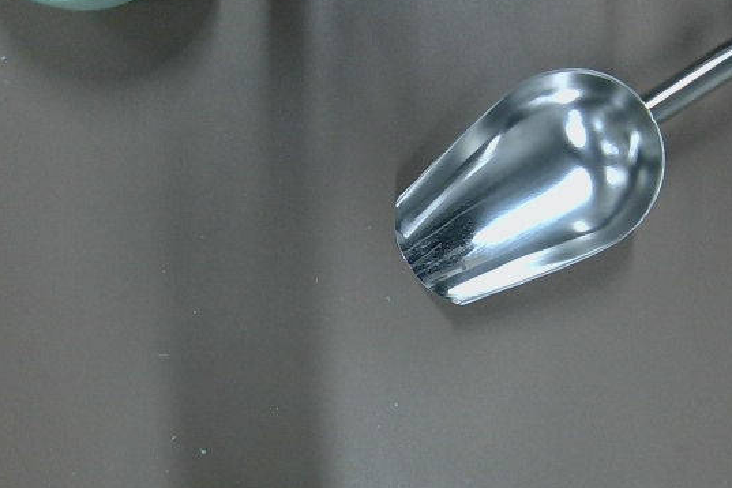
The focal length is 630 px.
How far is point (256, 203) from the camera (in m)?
0.372
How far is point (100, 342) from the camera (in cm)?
37.6
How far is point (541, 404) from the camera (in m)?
0.371
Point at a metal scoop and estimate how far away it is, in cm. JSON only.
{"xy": [556, 173], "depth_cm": 34.3}
